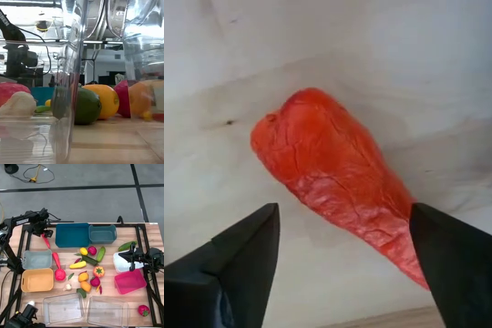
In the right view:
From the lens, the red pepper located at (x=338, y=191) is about 4 inches away.
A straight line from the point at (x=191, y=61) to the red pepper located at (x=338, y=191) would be 3 inches long.
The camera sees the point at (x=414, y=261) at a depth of 5 inches.
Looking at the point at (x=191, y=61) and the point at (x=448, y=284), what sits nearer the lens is the point at (x=448, y=284).
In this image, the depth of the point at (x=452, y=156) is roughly 5 inches.
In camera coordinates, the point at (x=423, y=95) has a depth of 5 inches.
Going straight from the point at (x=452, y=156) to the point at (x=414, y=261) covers 2 inches.
